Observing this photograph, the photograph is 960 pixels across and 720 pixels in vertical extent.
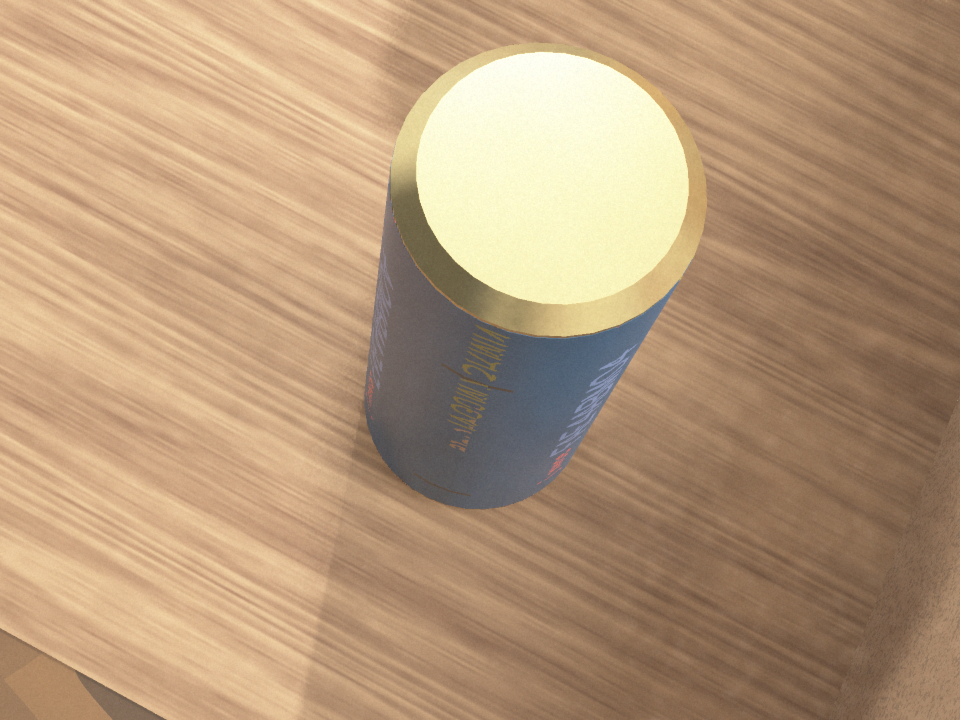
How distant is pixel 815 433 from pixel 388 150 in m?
0.128

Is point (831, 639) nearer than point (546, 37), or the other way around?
point (831, 639)

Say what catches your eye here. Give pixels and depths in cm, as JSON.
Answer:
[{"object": "can", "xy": [522, 265], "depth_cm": 26.0}]

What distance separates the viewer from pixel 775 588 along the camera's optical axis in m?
0.385

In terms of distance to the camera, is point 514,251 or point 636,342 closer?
point 514,251

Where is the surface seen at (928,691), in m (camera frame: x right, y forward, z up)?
(0.087, 0.314, -0.064)

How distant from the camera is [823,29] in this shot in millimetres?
434

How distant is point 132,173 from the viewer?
0.401 metres

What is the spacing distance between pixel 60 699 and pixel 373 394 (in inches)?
3.86

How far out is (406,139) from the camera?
26.7 centimetres

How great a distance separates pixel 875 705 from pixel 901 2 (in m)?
0.197

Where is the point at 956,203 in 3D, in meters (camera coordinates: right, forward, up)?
(0.124, 0.422, 0.041)

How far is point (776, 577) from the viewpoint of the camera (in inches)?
15.21

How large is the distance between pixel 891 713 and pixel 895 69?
0.600ft

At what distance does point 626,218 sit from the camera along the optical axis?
0.264 metres

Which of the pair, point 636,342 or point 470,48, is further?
point 470,48

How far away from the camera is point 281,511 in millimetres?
379

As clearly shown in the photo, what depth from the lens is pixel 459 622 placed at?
37.5 cm
